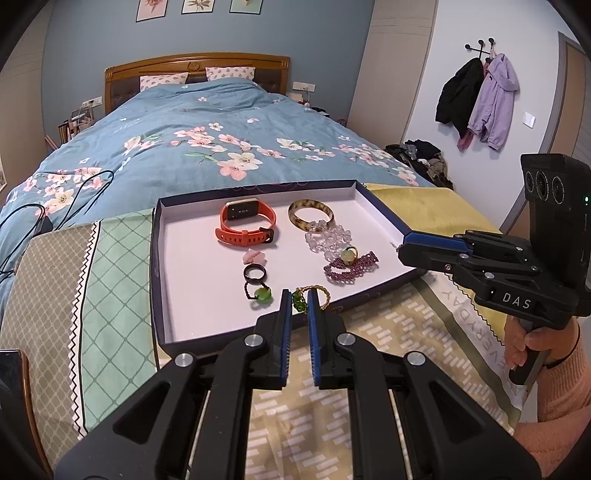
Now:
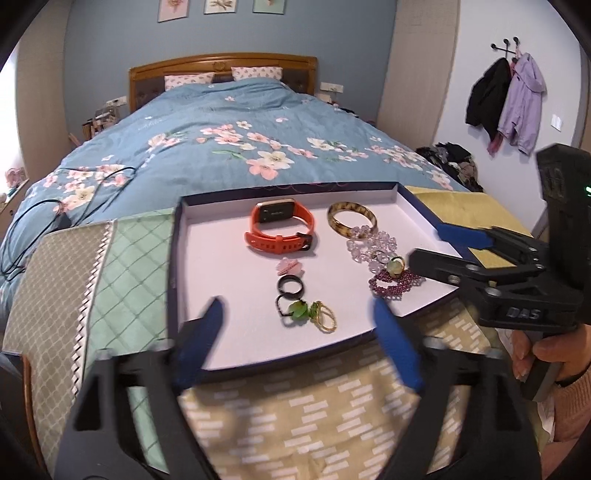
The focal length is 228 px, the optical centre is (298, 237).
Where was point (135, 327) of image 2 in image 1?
[124, 313]
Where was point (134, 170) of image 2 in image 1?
[111, 173]
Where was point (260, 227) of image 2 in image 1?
[229, 223]
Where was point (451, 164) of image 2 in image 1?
[420, 161]
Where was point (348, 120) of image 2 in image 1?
[318, 120]
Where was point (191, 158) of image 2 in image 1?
[166, 161]
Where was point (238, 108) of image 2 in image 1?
[210, 108]
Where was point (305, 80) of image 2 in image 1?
[278, 80]
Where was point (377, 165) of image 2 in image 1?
[342, 164]
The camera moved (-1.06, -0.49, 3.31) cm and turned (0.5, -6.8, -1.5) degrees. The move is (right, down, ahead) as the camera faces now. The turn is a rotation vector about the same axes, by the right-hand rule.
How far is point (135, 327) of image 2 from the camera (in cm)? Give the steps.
Match in image 1: (124, 313)
Lens distortion: too large to triangulate
Depth: about 13.6 cm
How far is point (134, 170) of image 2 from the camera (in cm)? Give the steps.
Match in image 1: (111, 173)
Lens distortion: too large to triangulate
Depth: about 51.8 cm
